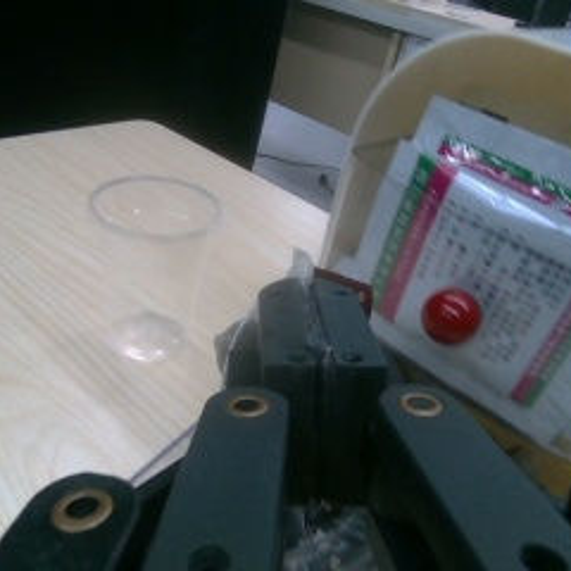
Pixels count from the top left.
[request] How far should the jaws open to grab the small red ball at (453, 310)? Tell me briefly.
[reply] Best guess: 0.017m.
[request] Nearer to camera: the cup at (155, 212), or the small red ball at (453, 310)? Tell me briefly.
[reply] The small red ball, by the look of it.
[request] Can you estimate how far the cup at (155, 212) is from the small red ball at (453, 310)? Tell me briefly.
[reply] About 0.198m.
